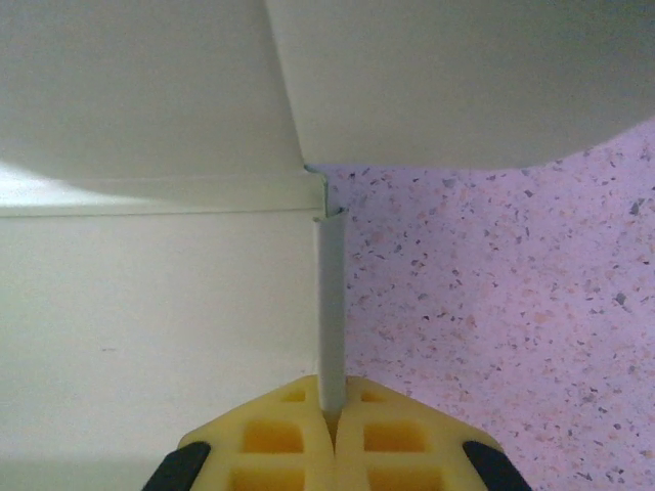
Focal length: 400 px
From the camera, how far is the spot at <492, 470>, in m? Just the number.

0.06

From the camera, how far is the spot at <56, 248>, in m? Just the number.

0.11

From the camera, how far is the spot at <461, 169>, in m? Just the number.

0.14

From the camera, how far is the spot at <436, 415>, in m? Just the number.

0.07

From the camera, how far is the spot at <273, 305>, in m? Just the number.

0.11

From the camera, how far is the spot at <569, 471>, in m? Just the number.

0.15

